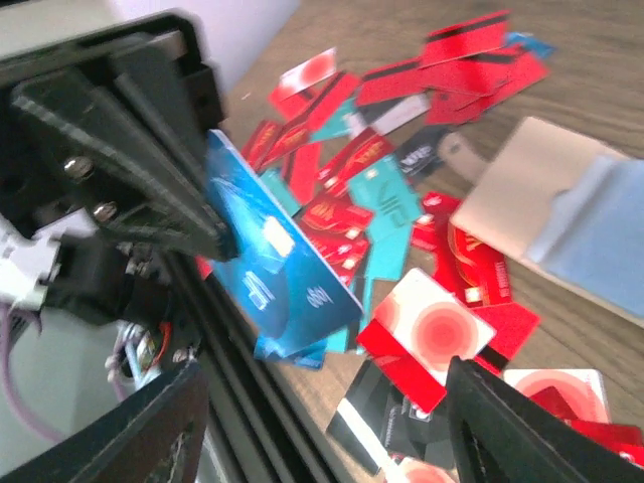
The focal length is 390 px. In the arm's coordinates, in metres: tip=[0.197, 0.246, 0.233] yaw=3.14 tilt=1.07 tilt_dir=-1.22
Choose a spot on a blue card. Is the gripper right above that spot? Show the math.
Blue card: at (278, 257)
Going straight down, the gripper lands at: (504, 436)
Offset right in the picture ≈ -0.005 m
Offset up in the picture ≈ 0.029 m
Picture right, in the arm's axes = (cos(yaw), sin(yaw)) = (cos(3.14), sin(3.14)) = (-1.000, 0.002)
Picture up, in the arm's axes = (-sin(yaw), cos(yaw)) = (-0.002, -1.000)
Move = offset right × picture right + offset up × picture up = -0.005 × (-1.000, 0.002) + 0.029 × (-0.002, -1.000) = (0.005, -0.029) m
Goal = tip + move = (0.197, 0.246) + (0.005, -0.029) = (0.202, 0.217) m
Length of the move = √(0.005² + (-0.029)²) = 0.029 m
Lined up (within 0.02 m)? 0.029 ≥ 0.02, so no
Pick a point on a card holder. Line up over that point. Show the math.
Card holder: at (523, 190)
Going straight down, the gripper lands at: (504, 436)
Offset right in the picture ≈ 0.054 m
Offset up in the picture ≈ 0.162 m
Picture right, in the arm's axes = (cos(yaw), sin(yaw)) = (cos(3.14), sin(3.14)) = (-1.000, 0.002)
Picture up, in the arm's axes = (-sin(yaw), cos(yaw)) = (-0.002, -1.000)
Move = offset right × picture right + offset up × picture up = 0.054 × (-1.000, 0.002) + 0.162 × (-0.002, -1.000) = (-0.054, -0.162) m
Goal = tip + move = (0.197, 0.246) + (-0.054, -0.162) = (0.143, 0.084) m
Length of the move = √((-0.054)² + (-0.162)²) = 0.171 m
Lined up to begin with (within 0.02 m)? 0.171 ≥ 0.02, so no
